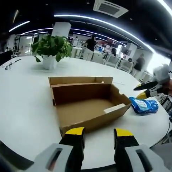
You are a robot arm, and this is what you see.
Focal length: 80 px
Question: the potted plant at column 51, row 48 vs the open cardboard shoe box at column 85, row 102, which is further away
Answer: The potted plant

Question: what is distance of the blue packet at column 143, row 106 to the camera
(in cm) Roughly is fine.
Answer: Approximately 34 cm

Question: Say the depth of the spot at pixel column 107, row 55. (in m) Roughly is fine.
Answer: Approximately 2.57 m

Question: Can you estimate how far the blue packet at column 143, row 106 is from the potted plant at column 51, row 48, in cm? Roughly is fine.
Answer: Approximately 71 cm

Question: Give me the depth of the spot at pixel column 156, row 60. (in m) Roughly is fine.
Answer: Approximately 2.85 m

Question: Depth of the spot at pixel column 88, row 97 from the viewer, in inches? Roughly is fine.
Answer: Approximately 14 in

